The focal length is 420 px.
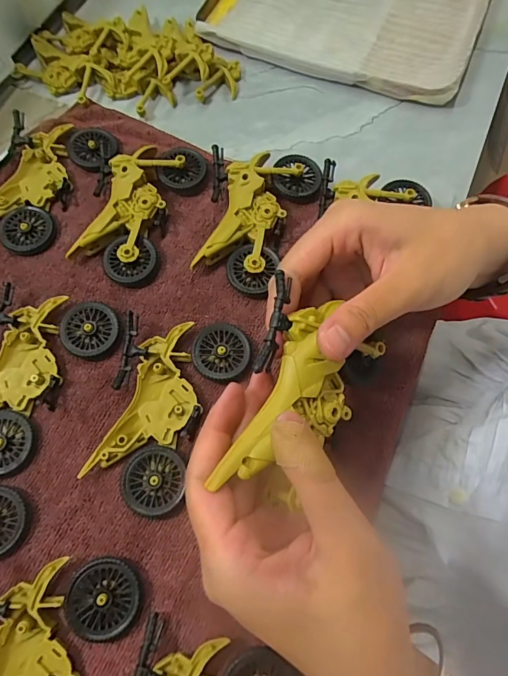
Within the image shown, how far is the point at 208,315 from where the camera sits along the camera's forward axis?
0.922ft

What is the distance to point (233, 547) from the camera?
0.152 m

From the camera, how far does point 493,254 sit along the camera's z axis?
0.208 m

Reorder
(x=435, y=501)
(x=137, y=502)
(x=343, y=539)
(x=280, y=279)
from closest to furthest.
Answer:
(x=343, y=539), (x=280, y=279), (x=137, y=502), (x=435, y=501)

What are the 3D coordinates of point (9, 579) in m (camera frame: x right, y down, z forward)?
(-0.130, 0.128, 0.222)

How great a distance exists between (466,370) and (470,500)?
11.5 cm

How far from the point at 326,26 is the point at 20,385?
0.403 m

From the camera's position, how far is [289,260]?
0.201 m

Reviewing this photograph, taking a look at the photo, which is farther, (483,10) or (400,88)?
(483,10)

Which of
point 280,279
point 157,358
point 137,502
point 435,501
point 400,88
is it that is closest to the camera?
point 280,279

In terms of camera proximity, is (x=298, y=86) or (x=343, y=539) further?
(x=298, y=86)

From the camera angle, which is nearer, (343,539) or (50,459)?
(343,539)

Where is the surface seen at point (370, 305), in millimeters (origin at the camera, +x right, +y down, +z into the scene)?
(52, -14, 186)

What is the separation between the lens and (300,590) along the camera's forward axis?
149 mm

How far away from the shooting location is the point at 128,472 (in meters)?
0.233

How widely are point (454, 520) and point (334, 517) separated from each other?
179 mm

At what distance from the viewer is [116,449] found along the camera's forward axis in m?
0.241

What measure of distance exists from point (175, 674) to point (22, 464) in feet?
0.451

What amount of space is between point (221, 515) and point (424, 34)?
0.447 m

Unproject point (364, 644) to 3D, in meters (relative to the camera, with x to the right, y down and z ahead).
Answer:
(0.037, 0.104, 0.141)

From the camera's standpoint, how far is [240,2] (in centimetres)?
39.4

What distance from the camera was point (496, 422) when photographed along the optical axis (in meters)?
0.296

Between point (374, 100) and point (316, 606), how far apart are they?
37.9cm
